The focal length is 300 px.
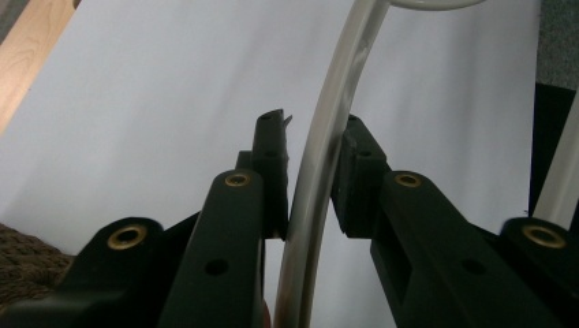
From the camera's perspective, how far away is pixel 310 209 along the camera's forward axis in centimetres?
8.8

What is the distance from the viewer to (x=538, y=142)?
0.254 meters

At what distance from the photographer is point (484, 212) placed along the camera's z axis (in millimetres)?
240

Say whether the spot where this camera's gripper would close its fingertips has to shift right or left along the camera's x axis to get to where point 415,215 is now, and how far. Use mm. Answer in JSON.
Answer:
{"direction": "right", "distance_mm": 24}

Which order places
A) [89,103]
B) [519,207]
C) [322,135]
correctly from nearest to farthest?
1. [322,135]
2. [519,207]
3. [89,103]

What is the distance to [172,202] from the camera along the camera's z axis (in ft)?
0.871

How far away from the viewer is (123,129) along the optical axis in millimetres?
295

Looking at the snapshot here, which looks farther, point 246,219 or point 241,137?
point 241,137

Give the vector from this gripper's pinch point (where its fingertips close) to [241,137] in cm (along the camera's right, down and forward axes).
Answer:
(-5.1, -2.1, 17.2)

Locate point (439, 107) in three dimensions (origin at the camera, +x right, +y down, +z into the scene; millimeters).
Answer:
(138, -53, 273)

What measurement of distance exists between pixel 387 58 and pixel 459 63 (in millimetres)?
68

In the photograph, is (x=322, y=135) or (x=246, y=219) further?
(x=322, y=135)

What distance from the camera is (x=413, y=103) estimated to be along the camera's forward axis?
0.276 meters

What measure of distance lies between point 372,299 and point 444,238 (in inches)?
7.50

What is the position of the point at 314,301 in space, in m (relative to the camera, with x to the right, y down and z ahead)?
(0.020, 0.107, 0.231)

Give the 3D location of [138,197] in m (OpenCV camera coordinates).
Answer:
(-0.138, 0.030, 0.270)

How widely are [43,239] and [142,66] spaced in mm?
193

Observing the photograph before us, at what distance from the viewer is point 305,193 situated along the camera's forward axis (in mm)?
89

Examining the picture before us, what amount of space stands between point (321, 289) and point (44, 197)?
10.66 inches

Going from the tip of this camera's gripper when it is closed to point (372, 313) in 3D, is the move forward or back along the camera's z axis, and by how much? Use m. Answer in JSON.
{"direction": "forward", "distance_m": 0.116}

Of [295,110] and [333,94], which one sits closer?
[333,94]

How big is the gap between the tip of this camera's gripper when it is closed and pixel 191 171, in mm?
192

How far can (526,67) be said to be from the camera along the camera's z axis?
27.8 centimetres

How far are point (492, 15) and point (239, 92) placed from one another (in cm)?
26.9

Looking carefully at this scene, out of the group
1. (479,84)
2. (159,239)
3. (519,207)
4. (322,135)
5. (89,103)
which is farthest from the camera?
(89,103)

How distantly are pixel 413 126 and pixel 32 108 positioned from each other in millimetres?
393

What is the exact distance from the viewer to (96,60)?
1.074ft
